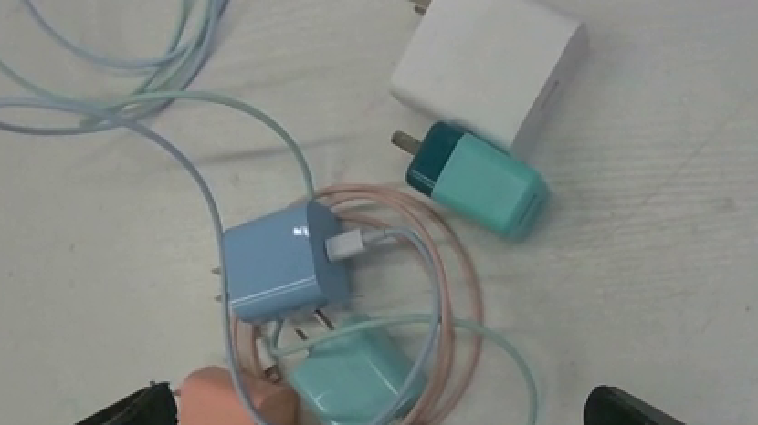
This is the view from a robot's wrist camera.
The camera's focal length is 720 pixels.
Please say if the plug at (490,55) is on the left or right of the tool. Reply in plain English.
With respect to the fingers, the plug at (490,55) is located on the right.
please estimate depth for the plug at (490,55)
Roughly is fine. Reply in plain English.
Measured from the camera, the plug at (490,55) is 10 in away.
How much does the wrist need to advance for the fingertips to be even with the teal adapter at (470,177)? Roughly is fine. Reply in plain English.
Only counting the approach direction, the teal adapter at (470,177) is forward of the fingertip plane by 5 in.
